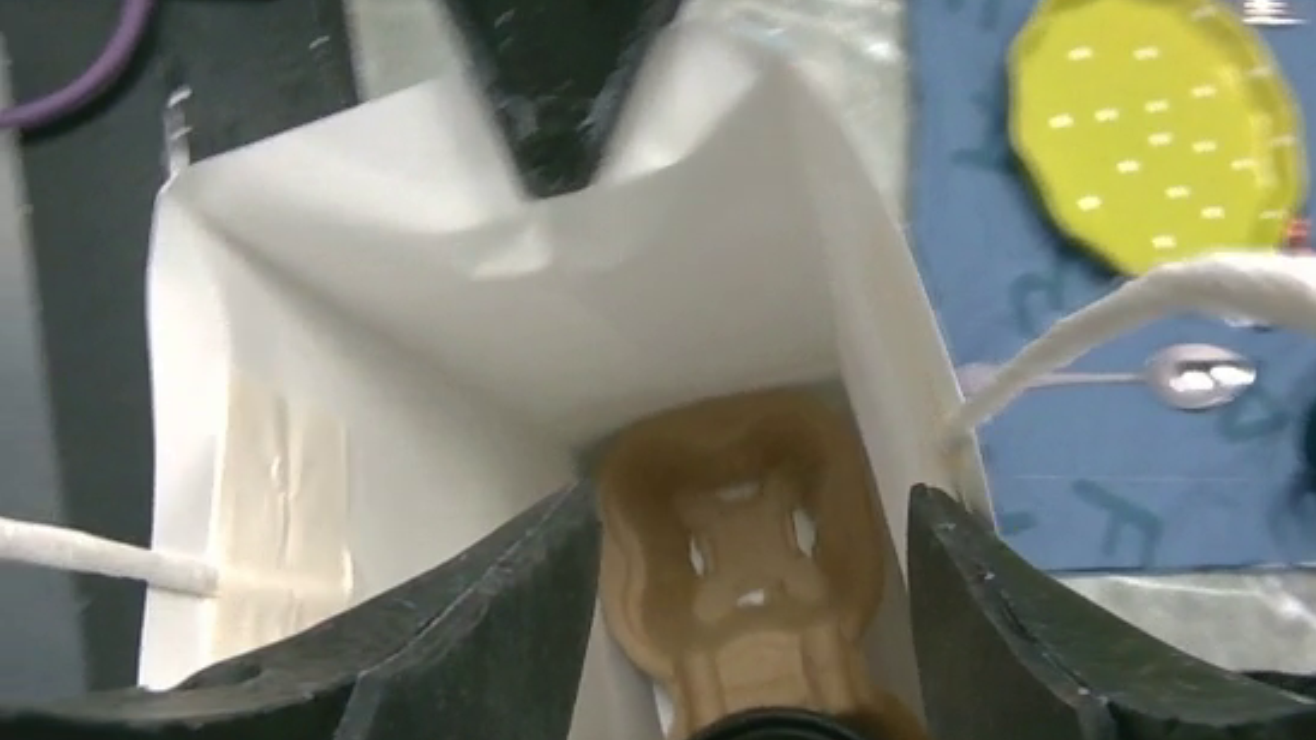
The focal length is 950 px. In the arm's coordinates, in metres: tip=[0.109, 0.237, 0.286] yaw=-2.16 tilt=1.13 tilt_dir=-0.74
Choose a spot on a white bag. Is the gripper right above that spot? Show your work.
White bag: at (397, 342)
Going straight down, the gripper lands at: (583, 577)
Error right in the image ≈ -0.063 m
Error up in the image ≈ 0.043 m
Image right, in the arm's axes = (cos(yaw), sin(yaw)) = (cos(-2.16), sin(-2.16)) = (-0.556, -0.831)
Image up, in the arm's axes = (-sin(yaw), cos(yaw)) = (0.831, -0.556)
Move = error right × image right + error up × image up = -0.063 × (-0.556, -0.831) + 0.043 × (0.831, -0.556) = (0.071, 0.028) m
New position = tip + move = (0.109, 0.237) + (0.071, 0.028) = (0.180, 0.265) m
Length of the move = √(0.071² + 0.028²) = 0.076 m
Lined up (within 0.02 m)? 0.076 ≥ 0.02, so no
